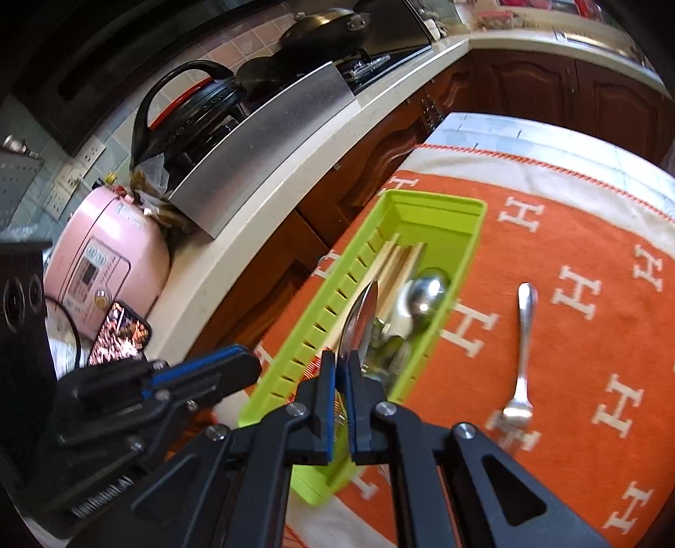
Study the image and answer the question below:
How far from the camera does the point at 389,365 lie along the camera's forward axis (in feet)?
0.67

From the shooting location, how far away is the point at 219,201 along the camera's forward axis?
30.4 centimetres

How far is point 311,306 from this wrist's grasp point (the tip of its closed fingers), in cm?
11.6

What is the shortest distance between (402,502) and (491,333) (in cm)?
18.8

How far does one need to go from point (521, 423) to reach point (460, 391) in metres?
0.06

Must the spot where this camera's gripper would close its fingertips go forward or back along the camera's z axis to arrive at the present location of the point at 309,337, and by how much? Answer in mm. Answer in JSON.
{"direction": "forward", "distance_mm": 119}

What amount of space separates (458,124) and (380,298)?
37.0 cm

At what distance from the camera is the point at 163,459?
0.06 meters

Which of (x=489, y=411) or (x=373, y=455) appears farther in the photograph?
(x=489, y=411)

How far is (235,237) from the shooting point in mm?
288

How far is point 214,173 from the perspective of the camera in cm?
28.3

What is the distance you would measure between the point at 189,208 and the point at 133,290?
0.492ft

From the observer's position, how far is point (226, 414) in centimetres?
28.5

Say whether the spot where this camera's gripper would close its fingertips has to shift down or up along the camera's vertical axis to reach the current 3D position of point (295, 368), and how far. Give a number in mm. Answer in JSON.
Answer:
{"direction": "down", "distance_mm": 41}

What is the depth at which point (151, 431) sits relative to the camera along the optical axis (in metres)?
0.07

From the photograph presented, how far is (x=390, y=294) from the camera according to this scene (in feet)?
0.83

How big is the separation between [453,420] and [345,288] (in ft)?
0.54

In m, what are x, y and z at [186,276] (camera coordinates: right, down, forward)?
(-0.214, -0.020, 0.318)

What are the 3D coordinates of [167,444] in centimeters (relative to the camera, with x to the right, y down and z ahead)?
(-6.2, 5.6, 6.6)

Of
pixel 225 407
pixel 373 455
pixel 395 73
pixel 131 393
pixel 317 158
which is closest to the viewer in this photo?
pixel 373 455

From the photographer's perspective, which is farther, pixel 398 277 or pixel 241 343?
pixel 241 343

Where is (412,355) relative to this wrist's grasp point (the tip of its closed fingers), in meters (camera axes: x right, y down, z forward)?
(0.062, 0.019, 0.080)

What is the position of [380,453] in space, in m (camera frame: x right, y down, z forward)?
(0.013, 0.049, 0.066)

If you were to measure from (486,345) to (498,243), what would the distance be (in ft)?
0.36

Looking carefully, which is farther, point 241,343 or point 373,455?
point 241,343

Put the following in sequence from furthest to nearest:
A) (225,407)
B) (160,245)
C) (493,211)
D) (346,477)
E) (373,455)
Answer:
(160,245) > (225,407) > (493,211) > (346,477) > (373,455)

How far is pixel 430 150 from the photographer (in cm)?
34.5
